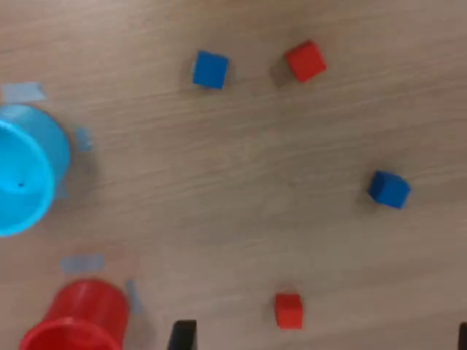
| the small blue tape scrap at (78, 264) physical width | 1.9 cm |
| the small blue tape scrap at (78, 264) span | 4.3 cm |
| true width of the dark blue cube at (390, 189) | 3.3 cm |
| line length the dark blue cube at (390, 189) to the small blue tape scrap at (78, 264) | 31.3 cm |
